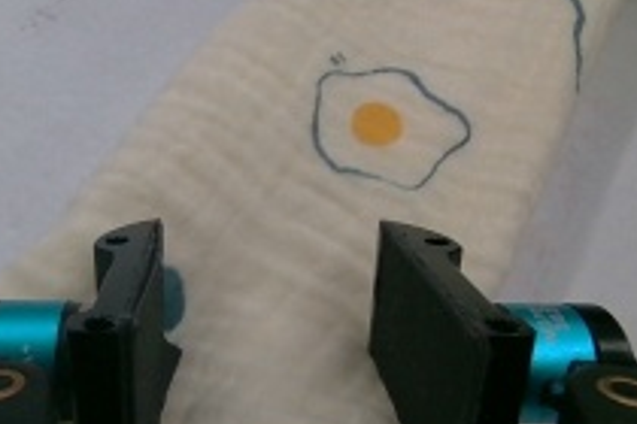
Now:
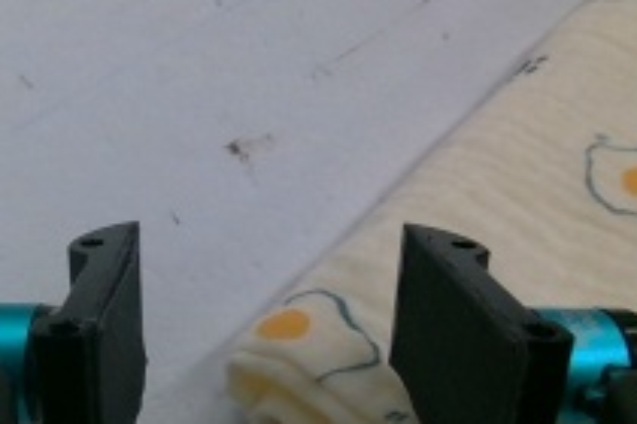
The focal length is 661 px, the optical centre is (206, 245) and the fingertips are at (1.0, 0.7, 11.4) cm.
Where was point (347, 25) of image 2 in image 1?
out of view
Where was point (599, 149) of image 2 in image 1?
[332, 79]
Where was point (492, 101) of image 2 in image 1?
[222, 21]
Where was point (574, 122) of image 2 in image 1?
[309, 41]
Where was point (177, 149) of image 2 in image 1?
out of view
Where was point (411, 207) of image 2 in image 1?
[109, 188]
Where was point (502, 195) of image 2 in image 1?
[218, 159]
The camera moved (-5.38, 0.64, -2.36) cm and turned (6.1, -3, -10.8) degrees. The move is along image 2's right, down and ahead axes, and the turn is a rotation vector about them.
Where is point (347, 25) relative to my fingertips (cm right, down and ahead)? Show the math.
Same point in image 1: out of view, so can't triangulate
Estimated depth ≈ 20.1 cm
Right of the camera = (x − centre x) × depth / focal length = (347 − 206) × 20.1 / 661 = 4.3 cm
Down from the camera = (y − centre y) × depth / focal length = (25 − 245) × 20.1 / 661 = -6.7 cm
From the fingertips = (right, down, depth) − fingertips = (4.3, -6.7, 20.1) − (1.0, 0.7, 11.4) = (3.3, -7.4, 8.7) cm
Between the fingers? no
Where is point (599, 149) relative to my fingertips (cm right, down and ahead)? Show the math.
Same point in image 1: (332, 79)
Lens distortion: small
Corrected for the turn = (332, 79) rotated by (-6.1, 3, 10.8) degrees = (388, 180)
Parallax in x = 388 − 599 = -211 px
Pixels from centre = 388 − 206 = 182 px
Depth = (focal length × move right − pixels from centre × move ahead) / parallax = (661 × (-5.38) − 182 × (-2.36)) / (-211) = (-3556.18 − (-429.52)) / (-211) = -3126.66 / (-211) = 14.8 cm
Right of the camera = (x − centre x) × depth / focal length = (599 − 206) × 14.8 / 661 = 8.8 cm
Down from the camera = (y − centre y) × depth / focal length = (149 − 245) × 14.8 / 661 = -2.1 cm
From the fingertips = (right, down, depth) − fingertips = (8.8, -2.1, 14.8) − (1.0, 0.7, 11.4) = (7.8, -2.8, 3.4) cm
Between the fingers? no
